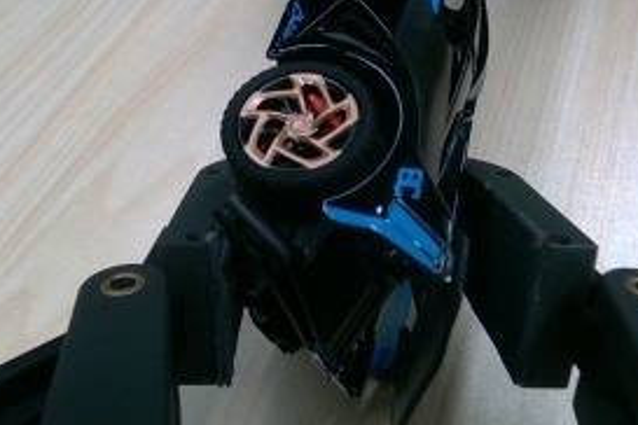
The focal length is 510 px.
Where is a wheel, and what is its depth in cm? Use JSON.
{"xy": [302, 143], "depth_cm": 7.4}
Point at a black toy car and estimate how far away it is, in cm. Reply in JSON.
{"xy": [347, 122], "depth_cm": 7.3}
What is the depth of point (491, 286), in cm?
7.8
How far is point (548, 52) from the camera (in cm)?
15.5
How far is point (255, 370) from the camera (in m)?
0.12
